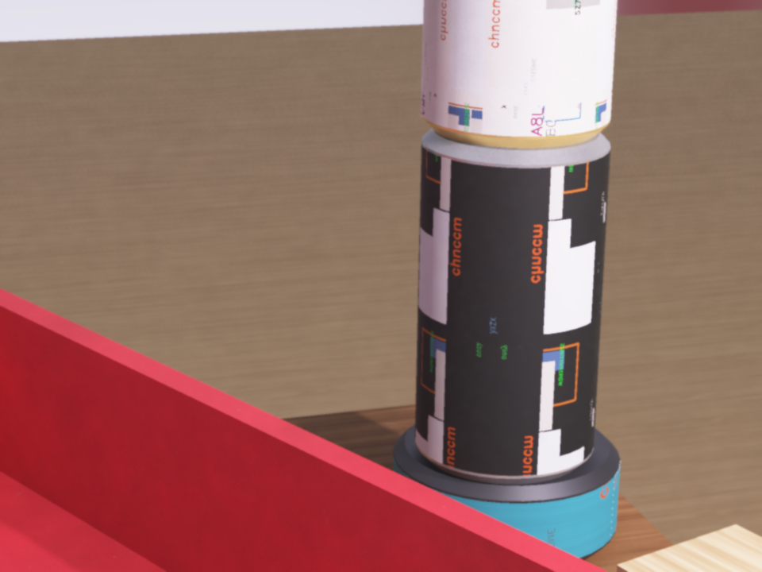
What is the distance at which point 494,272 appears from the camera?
62.0 centimetres

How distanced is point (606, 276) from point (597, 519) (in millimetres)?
2394

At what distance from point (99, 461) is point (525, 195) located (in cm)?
18.9

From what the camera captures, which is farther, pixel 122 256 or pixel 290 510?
pixel 122 256

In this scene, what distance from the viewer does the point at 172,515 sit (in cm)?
63.9

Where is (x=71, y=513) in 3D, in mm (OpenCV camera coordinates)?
(-118, 87, 693)

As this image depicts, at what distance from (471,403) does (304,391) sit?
189.1 cm

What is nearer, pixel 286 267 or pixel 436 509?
pixel 436 509

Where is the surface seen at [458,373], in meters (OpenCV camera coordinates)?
(0.027, 0.031, 0.637)

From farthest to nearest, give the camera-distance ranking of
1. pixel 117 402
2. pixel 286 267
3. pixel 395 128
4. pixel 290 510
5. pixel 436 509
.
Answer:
pixel 395 128
pixel 286 267
pixel 117 402
pixel 290 510
pixel 436 509

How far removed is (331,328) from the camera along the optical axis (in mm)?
2768

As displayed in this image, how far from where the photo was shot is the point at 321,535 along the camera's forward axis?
0.575 meters

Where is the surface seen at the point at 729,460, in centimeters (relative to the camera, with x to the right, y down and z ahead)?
(44.4, 22.2, 231.6)

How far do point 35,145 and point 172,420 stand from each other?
3283mm

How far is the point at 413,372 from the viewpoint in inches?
102.23

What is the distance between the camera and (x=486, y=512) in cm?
64.7

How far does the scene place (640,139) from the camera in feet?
12.996

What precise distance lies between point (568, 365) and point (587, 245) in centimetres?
4.3

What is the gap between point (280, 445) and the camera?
0.582 metres

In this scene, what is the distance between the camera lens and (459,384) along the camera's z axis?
63.8 cm

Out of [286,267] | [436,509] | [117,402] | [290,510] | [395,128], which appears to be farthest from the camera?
[395,128]

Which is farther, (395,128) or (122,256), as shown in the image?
(395,128)

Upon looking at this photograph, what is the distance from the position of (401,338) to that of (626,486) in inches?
23.12
